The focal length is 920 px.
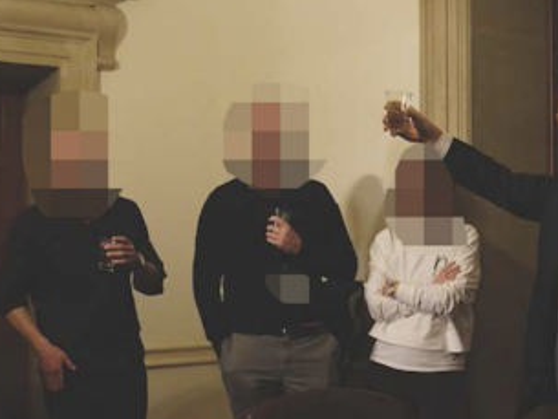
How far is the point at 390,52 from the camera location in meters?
3.78

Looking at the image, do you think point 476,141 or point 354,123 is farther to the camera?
point 354,123

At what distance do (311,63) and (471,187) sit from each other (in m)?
1.67

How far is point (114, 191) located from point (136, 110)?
150 centimetres

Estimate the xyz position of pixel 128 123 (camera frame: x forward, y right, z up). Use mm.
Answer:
(4671, -742, 424)

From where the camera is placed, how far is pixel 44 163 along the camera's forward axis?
2.87m

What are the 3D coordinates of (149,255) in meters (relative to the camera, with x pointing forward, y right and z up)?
(3.34, -0.46, -0.17)

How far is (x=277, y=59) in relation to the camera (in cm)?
459

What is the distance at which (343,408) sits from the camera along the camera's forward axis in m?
2.40

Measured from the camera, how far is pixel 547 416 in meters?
3.26

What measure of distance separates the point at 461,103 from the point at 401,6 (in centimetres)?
60

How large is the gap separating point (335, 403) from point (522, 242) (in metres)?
1.33

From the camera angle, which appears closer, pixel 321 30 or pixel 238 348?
pixel 238 348

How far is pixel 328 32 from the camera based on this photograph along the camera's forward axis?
4184 mm

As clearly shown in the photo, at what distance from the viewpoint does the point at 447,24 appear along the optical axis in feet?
11.2

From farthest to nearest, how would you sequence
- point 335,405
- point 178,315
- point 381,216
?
point 178,315
point 381,216
point 335,405

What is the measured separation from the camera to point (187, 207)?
479cm

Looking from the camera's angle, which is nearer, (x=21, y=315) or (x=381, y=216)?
(x=21, y=315)

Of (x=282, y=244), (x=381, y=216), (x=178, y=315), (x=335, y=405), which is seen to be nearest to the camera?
(x=335, y=405)

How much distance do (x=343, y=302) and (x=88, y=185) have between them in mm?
969

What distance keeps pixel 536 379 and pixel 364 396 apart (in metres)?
0.46

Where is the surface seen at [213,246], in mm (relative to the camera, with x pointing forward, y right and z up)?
(3223, -227, -130)

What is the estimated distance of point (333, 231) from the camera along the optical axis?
3213mm
